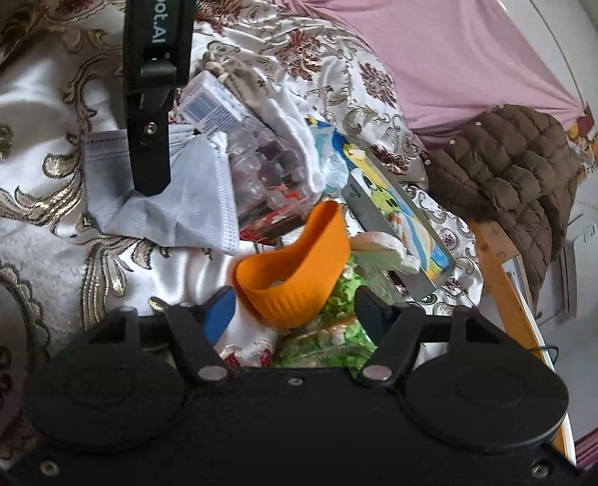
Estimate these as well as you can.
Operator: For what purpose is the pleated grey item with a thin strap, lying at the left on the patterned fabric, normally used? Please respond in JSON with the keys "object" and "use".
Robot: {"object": "face mask", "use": "covering the nose and mouth to filter airborne particles"}
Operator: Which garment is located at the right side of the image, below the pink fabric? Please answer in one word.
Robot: Jacket
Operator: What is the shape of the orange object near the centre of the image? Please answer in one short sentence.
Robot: It is a curved, hollow form with an open top and one side rising much higher than the other.
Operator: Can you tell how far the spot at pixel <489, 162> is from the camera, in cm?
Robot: 77.9 centimetres
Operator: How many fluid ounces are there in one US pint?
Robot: 16 US fluid ounces
